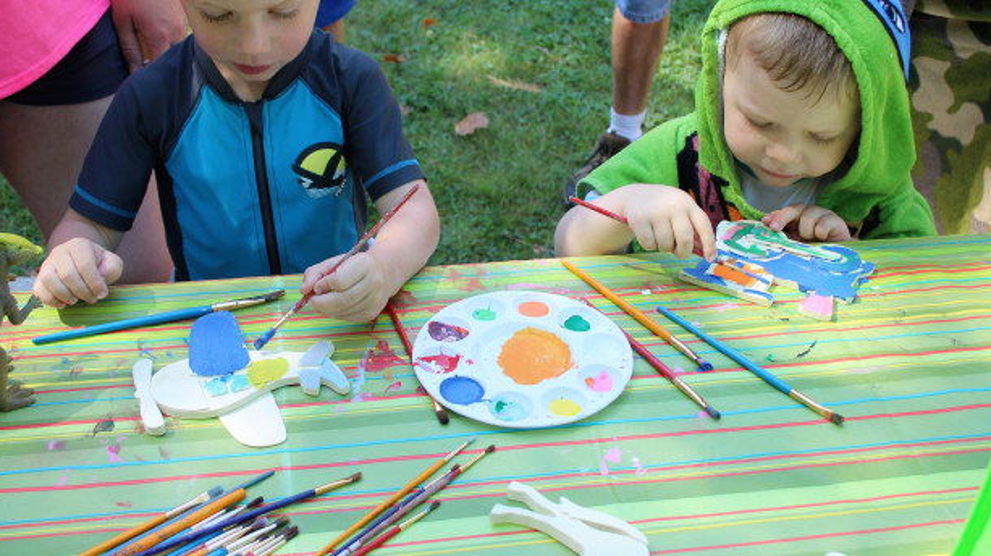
Of the paintbrush @ (159,317) and the wooden craft cutout @ (248,391), the bigger one in real life is the paintbrush.
The distance between the lens and the wooden craft cutout @ (248,391) is 0.85 m.
The maximum extent of the white paint palette @ (522,359) is roughly 0.17 m.
